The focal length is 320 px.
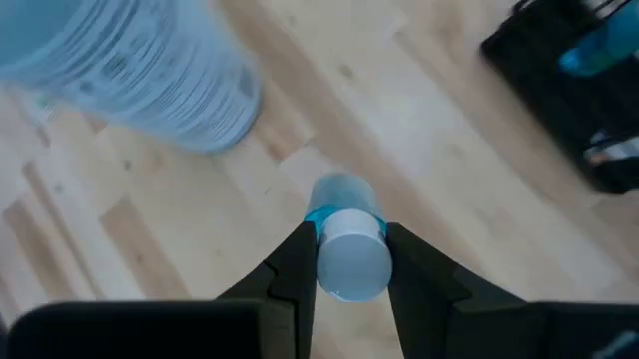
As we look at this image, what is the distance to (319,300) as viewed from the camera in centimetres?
27.9

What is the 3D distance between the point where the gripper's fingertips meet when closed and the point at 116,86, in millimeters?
142

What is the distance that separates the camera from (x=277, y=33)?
31.0 centimetres

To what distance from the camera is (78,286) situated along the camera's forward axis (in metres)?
0.316

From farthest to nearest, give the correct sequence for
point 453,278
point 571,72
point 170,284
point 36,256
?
point 36,256 → point 170,284 → point 571,72 → point 453,278

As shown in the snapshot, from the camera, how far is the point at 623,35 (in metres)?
0.201

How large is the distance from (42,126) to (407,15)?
389mm

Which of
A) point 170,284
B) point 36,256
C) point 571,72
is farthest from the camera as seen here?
point 36,256

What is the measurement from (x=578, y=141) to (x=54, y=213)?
0.482 m

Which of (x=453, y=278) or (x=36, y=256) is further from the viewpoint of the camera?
(x=36, y=256)

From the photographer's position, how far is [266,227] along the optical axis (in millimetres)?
294

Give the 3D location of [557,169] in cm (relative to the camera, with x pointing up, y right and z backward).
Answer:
(0.9, 19.3, -26.0)

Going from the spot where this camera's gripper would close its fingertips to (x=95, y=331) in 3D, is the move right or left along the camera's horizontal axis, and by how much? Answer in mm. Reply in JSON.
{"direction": "left", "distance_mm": 35}

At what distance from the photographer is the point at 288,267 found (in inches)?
2.85

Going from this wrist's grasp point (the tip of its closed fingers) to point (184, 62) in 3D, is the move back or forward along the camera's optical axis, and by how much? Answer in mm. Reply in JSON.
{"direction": "forward", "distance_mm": 78}

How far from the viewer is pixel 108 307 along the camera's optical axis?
36 mm

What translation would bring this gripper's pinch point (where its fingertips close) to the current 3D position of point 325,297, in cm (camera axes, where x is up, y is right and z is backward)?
(-8.2, -0.5, -17.0)

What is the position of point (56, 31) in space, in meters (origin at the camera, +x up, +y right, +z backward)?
(0.058, -0.102, -0.125)

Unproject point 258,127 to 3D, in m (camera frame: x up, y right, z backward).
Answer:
(0.050, -0.057, -0.304)

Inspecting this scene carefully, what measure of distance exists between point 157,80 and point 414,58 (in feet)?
0.697

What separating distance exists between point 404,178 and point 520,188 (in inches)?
3.65

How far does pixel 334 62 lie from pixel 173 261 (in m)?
0.240

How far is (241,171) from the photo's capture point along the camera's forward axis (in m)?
0.303

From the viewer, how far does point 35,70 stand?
134 mm

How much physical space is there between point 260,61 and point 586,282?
1.093 ft

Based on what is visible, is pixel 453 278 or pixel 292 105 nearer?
pixel 453 278
